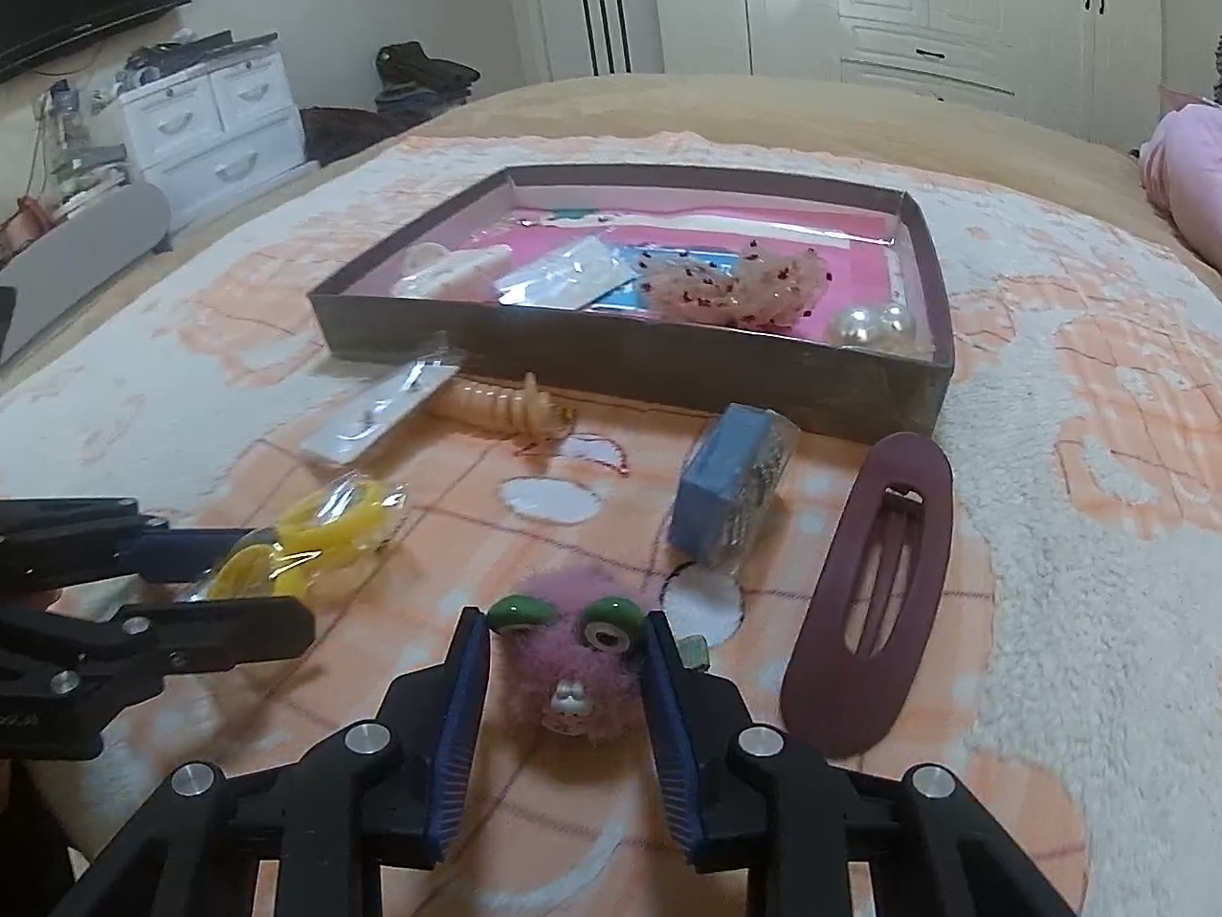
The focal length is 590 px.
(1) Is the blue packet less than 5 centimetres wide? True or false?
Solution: true
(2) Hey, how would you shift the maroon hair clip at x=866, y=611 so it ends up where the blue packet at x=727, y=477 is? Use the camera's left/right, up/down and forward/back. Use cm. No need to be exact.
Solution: left 3 centimetres, up 3 centimetres and forward 2 centimetres
